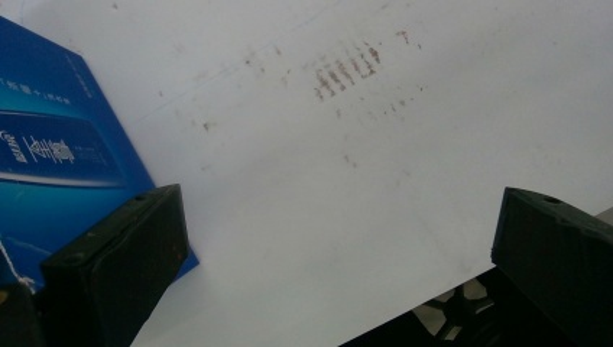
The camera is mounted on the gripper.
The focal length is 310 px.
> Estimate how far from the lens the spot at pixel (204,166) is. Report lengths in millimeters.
It's 317 mm away.
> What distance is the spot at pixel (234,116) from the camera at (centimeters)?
It's roughly 31.5 cm from the lens.
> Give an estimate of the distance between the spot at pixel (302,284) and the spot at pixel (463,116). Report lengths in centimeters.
Approximately 22.9 cm.
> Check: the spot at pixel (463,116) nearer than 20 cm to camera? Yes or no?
no
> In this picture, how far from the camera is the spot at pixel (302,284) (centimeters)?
Around 31.5 cm.
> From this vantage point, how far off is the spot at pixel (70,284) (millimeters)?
Roughly 55 mm.
